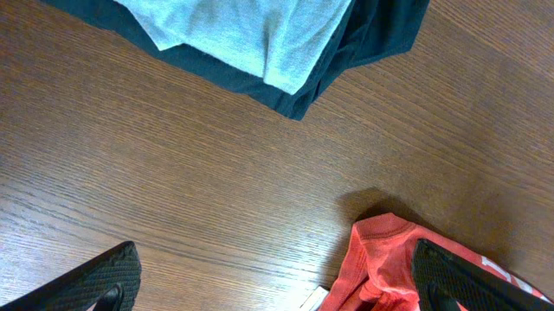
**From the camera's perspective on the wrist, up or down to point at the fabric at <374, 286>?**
Down

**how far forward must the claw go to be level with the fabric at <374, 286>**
10.5 centimetres

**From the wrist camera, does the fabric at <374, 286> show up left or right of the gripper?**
Right

